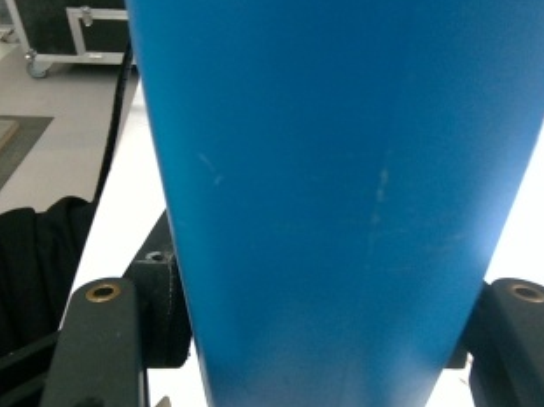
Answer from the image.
**Question:** Need the closer of pixel (504,390) and pixel (525,259) to the camera.
[A] pixel (504,390)
[B] pixel (525,259)
**Answer:** [A] pixel (504,390)

**Question:** camera to pixel (49,222) distance pls
[A] 2.53 m
[B] 0.38 m
[C] 1.35 m
[D] 0.72 m
**Answer:** [B] 0.38 m

**Question:** Who's farther from the camera here, pixel (41,154) or pixel (23,282)?
[A] pixel (23,282)
[B] pixel (41,154)
**Answer:** [B] pixel (41,154)

